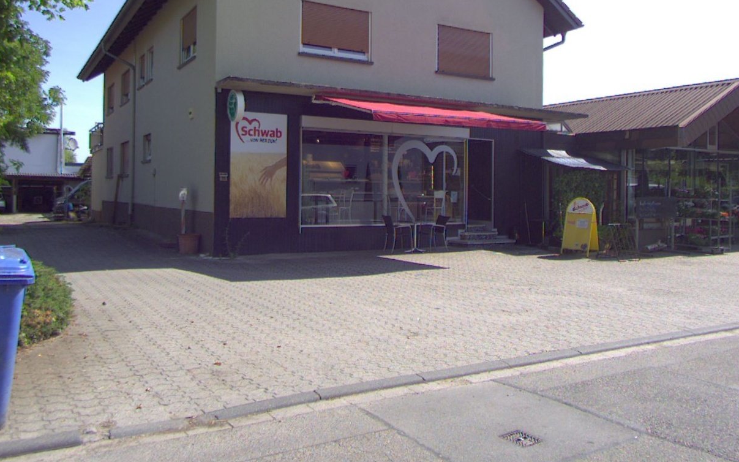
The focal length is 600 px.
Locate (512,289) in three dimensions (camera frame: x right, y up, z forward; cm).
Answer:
(226, -88, 994)

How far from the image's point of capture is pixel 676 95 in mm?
18268

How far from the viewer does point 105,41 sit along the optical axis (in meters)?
19.7

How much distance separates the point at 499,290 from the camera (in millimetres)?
9808

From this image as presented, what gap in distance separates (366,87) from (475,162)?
5014 millimetres

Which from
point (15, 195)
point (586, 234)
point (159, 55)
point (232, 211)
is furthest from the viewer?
point (15, 195)

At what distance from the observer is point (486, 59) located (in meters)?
16.9

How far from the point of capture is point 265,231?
13.5 meters

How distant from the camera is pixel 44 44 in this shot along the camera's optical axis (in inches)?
1292

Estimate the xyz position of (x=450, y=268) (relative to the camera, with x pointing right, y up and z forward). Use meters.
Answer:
(1.53, -0.67, 11.82)

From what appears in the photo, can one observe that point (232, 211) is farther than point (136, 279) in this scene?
Yes

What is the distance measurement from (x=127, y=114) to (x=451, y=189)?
38.7 ft

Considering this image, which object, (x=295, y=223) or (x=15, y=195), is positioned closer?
(x=295, y=223)

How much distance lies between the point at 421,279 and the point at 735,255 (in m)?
9.33

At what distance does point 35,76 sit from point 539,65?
23.8 metres

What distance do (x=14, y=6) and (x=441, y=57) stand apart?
11.6m

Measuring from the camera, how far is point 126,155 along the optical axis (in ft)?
68.9

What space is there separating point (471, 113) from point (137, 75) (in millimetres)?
11896

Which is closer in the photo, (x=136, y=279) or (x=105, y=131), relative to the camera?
(x=136, y=279)

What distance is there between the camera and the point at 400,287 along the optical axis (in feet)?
31.9

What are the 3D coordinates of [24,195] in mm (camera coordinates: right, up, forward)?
(-27518, 2635, 46015)

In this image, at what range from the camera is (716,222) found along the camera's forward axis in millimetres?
20045

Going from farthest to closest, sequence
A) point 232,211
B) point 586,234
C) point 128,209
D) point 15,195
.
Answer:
point 15,195
point 128,209
point 586,234
point 232,211
